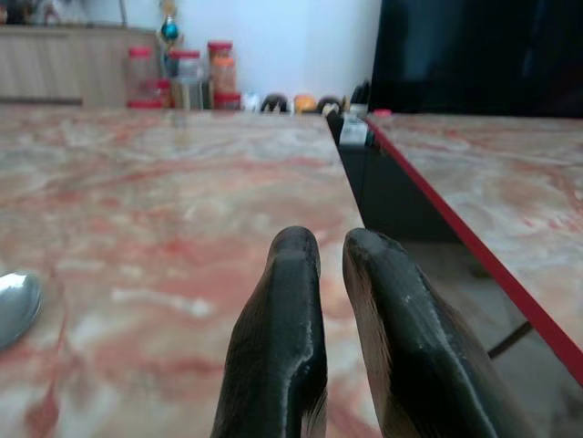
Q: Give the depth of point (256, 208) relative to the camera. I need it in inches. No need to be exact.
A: 14 inches
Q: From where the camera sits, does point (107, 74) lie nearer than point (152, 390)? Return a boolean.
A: false
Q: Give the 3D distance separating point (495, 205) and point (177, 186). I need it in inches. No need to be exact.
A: 13 inches
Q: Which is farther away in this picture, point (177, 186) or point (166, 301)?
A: point (177, 186)
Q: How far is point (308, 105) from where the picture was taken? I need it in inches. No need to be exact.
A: 58 inches
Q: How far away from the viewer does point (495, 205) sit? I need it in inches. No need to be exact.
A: 15 inches
